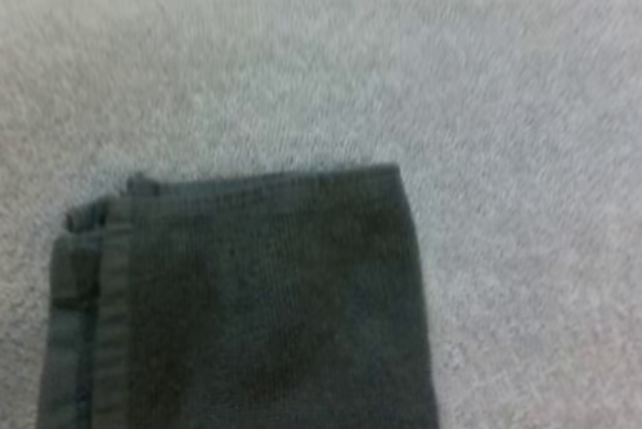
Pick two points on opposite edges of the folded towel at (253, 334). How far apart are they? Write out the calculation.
Real size ≈ 13.9 cm
Endpoints: (48, 334), (426, 334)
Apparent size = 426 − 48 = 378 px
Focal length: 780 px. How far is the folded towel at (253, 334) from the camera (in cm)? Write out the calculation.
Depth = focal length × real size / apparent size = 780 × 13.9 / 378 = 28.7 cm
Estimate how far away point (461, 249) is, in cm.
31.9
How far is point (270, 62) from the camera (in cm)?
31.7
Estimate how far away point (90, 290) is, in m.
0.286
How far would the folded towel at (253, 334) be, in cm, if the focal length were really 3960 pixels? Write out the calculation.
Depth = focal length × real size / apparent size = 3960 × 13.9 / 378 = 145.6 cm
